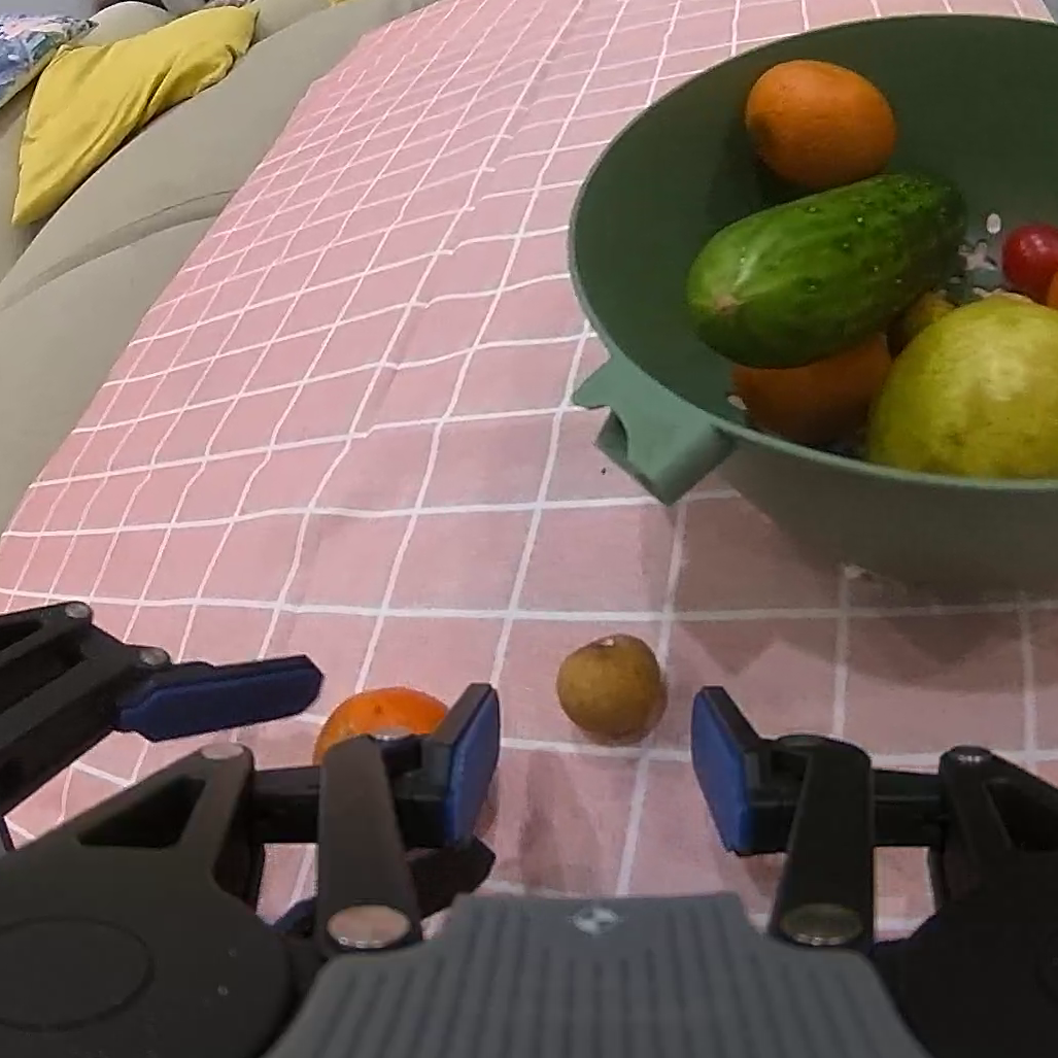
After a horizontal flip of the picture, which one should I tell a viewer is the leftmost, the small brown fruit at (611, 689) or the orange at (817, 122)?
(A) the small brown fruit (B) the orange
(B)
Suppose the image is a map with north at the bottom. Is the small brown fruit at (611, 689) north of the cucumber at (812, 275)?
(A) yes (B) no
(A)
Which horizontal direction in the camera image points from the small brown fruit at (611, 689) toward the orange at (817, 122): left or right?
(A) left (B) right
(B)
